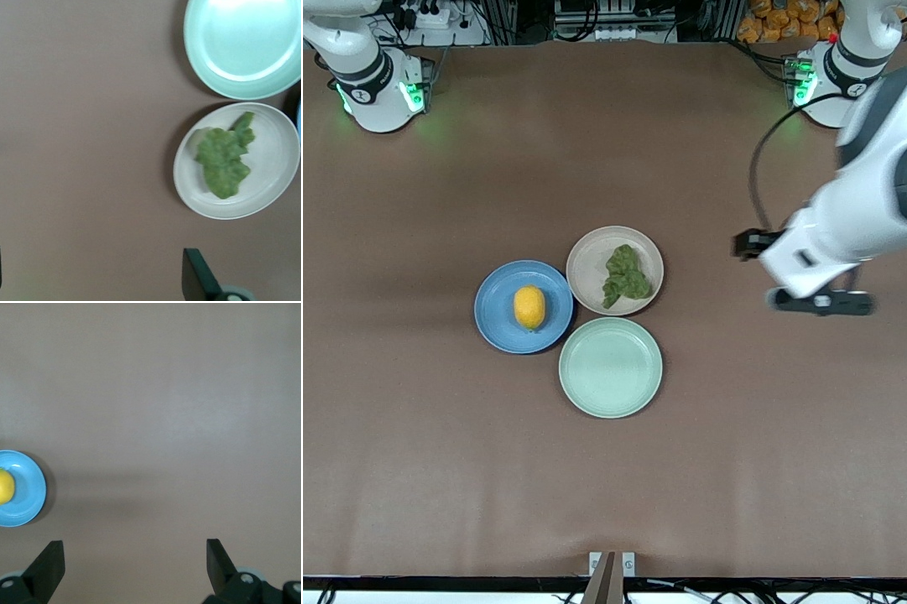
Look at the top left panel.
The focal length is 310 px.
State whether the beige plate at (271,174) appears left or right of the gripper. right
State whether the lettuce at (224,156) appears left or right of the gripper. right
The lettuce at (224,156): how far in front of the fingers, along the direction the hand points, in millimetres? 281 millimetres
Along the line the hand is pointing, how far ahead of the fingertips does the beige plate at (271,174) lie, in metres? 0.333 metres
